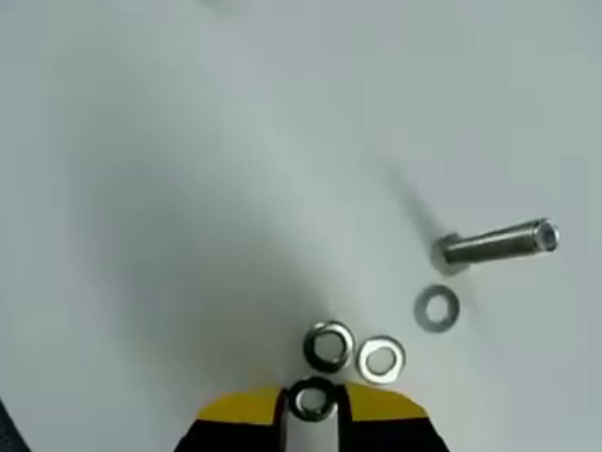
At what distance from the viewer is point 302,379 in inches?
4.69

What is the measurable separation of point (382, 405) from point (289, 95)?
0.394 feet

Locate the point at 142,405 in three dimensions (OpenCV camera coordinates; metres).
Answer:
(-0.064, 0.072, 0.115)

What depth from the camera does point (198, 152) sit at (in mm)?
132

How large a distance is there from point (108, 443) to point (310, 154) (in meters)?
0.152

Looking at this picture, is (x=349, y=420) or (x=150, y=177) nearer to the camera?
(x=349, y=420)

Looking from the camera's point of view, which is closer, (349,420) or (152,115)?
(349,420)

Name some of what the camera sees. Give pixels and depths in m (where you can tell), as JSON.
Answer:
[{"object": "round white table", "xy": [292, 88], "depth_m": 0.138}, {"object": "small dark metal ring washer", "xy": [314, 402]}, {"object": "steel bolt stud", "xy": [500, 240], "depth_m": 0.090}]

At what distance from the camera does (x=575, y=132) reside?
0.142m

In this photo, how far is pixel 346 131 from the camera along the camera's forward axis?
13.5cm

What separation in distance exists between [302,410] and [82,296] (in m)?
0.100

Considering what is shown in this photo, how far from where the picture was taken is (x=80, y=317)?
0.119m

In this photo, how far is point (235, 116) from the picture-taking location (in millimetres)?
135

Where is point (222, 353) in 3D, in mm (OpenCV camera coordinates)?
(-29, 47, 120)

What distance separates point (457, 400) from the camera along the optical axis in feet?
0.391

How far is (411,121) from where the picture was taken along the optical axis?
0.451 ft

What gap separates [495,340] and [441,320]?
0.095 ft
